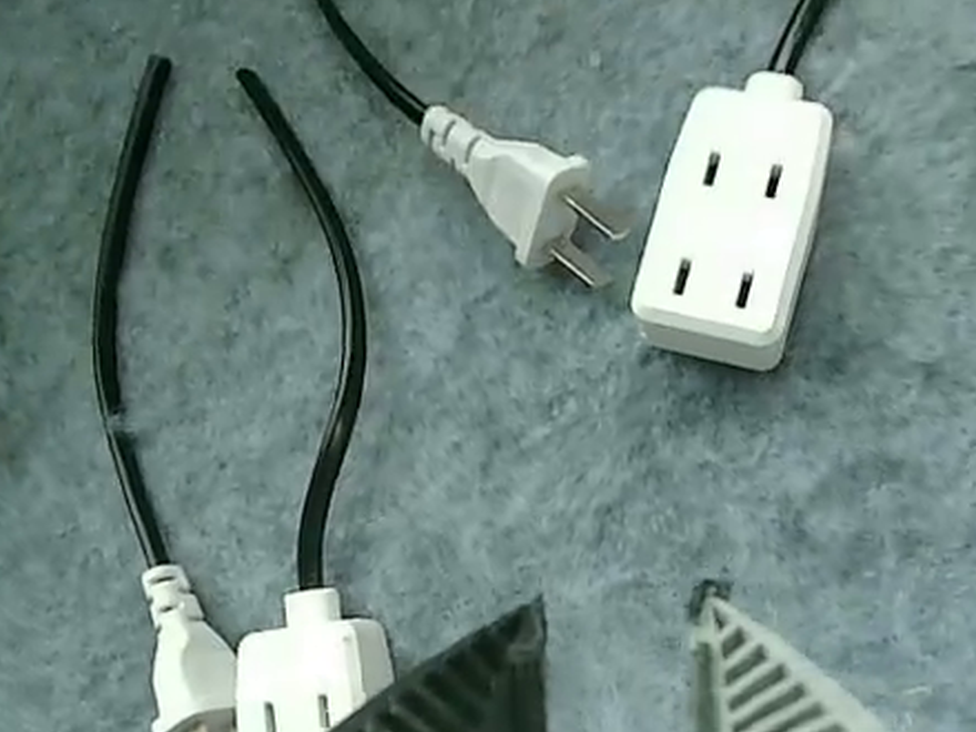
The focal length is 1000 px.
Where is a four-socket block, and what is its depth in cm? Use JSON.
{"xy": [735, 218], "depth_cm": 18.7}
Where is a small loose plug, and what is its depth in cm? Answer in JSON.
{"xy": [189, 690], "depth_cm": 20.9}
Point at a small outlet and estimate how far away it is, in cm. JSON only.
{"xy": [311, 690], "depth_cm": 20.3}
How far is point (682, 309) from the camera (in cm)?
18.7
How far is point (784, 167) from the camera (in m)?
0.187
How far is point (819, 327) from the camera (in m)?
0.203
